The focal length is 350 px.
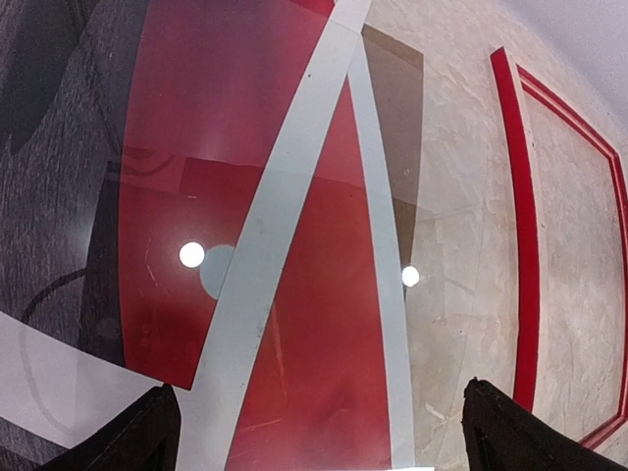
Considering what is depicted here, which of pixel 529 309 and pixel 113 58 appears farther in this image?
pixel 529 309

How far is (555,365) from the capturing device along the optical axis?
0.833ft

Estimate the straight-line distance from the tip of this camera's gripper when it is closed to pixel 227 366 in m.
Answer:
0.07

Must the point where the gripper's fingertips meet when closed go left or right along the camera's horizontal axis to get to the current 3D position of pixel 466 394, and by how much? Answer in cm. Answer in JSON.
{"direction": "right", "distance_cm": 4.6}

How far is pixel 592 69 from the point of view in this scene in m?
0.43

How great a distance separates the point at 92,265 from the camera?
0.14 metres

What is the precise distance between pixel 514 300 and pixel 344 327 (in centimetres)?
15.5

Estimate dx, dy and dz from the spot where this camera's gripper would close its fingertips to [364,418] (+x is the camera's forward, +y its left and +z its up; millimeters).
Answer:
(77, -26, -49)

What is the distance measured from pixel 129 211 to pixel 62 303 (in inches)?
2.14

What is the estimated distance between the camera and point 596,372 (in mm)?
290

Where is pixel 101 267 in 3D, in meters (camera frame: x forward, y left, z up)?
(0.137, 0.097, -0.014)

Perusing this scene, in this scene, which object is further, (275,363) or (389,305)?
(389,305)

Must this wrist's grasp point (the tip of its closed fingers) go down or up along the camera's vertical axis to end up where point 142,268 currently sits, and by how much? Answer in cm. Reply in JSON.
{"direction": "up", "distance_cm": 3.6}

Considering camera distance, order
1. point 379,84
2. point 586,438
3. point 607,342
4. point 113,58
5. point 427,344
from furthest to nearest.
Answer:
1. point 607,342
2. point 586,438
3. point 379,84
4. point 427,344
5. point 113,58

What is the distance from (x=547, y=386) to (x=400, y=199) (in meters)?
0.23

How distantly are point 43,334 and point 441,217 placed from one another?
238mm

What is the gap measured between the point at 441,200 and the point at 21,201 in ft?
0.81

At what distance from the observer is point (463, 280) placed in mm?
219

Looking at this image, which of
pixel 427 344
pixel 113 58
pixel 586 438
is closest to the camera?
pixel 113 58

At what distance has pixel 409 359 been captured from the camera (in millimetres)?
191

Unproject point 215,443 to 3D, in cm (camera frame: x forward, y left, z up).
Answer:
(14.0, 4.7, -9.8)

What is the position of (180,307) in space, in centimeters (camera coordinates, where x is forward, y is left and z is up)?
(14.8, 6.2, -3.3)

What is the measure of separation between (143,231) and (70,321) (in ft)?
0.18

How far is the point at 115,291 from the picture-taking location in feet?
0.45

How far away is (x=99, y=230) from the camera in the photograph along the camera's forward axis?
14.0 cm

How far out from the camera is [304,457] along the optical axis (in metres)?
0.15

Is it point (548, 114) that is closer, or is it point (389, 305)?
point (389, 305)
